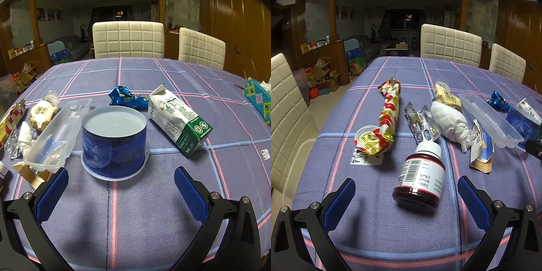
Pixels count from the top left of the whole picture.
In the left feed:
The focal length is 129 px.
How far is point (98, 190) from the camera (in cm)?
14.4
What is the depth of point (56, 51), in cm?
198.6
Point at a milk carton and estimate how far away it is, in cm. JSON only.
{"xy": [180, 123], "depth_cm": 15.6}
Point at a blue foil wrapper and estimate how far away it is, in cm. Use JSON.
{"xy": [126, 99], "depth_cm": 22.4}
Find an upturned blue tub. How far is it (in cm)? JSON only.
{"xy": [114, 144], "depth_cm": 11.2}
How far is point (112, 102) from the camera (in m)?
0.237
